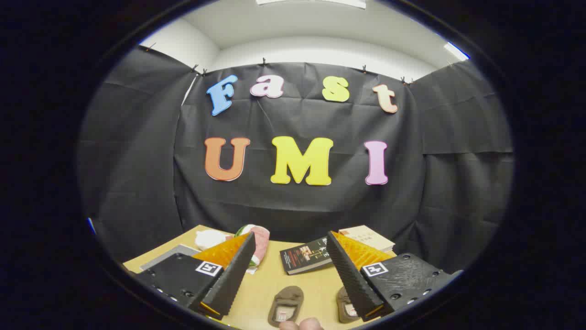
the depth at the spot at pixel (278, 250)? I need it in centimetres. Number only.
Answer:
60.6
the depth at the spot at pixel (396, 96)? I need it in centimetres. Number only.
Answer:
83.0
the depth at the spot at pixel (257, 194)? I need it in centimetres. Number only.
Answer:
82.3
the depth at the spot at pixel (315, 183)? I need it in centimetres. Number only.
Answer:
82.0
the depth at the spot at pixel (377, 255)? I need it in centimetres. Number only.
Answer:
8.3
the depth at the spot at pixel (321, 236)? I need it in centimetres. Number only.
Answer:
79.4
